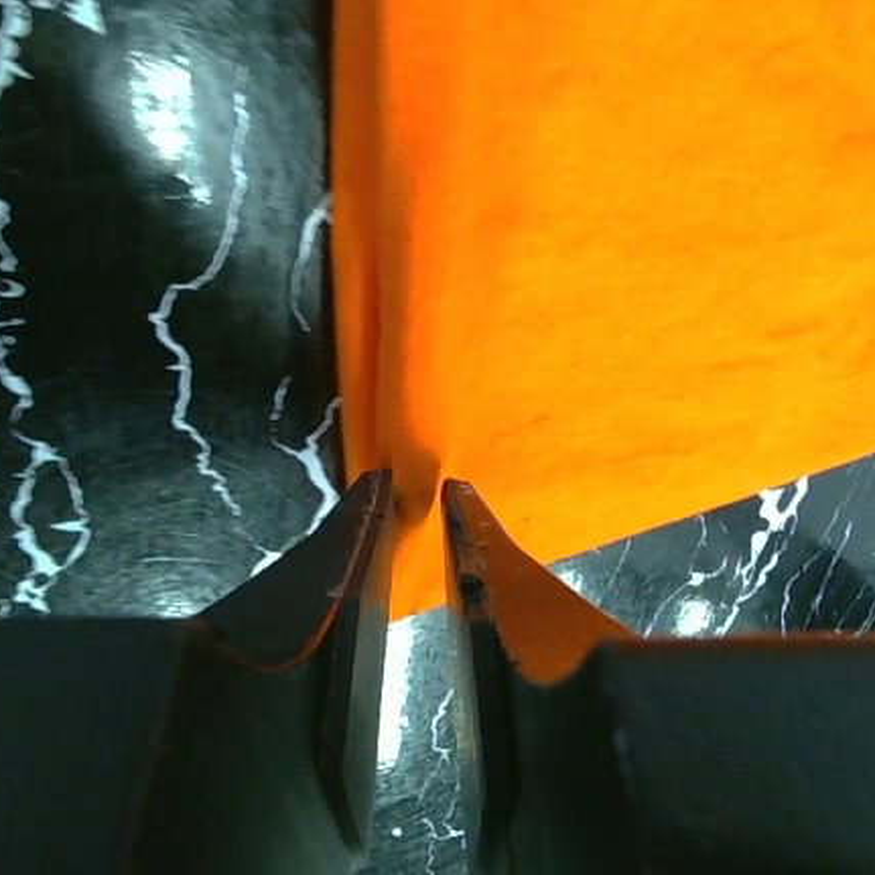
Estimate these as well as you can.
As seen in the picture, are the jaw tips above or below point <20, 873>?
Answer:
In the picture, the jaw tips are above point <20, 873>.
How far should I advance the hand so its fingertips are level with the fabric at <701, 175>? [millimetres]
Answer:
55 mm or so.
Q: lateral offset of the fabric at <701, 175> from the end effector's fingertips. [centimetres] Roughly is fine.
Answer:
Close to 6 cm to the right.
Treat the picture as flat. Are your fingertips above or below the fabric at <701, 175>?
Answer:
In the picture, the fingertips are below the fabric at <701, 175>.
